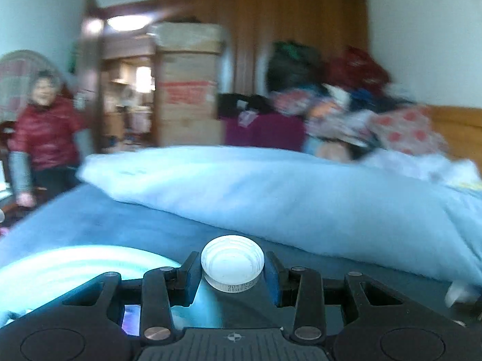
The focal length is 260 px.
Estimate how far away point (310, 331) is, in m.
0.06
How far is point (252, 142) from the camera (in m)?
1.66
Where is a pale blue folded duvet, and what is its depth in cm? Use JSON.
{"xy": [297, 195], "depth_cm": 66.9}
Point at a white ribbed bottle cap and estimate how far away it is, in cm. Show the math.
Pixel: (233, 263)
Opposite edges: (232, 235), (232, 293)
Span in pixels = 293 - 235 = 58 px
Physical span ≈ 3.3 cm
Depth = focal length * physical span / span in pixels = 260 * 3.3 / 58 = 14.8 cm
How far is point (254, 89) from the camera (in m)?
2.02
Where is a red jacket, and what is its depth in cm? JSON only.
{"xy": [44, 133], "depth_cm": 126.3}
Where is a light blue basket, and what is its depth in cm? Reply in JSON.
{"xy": [40, 270], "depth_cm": 33.9}
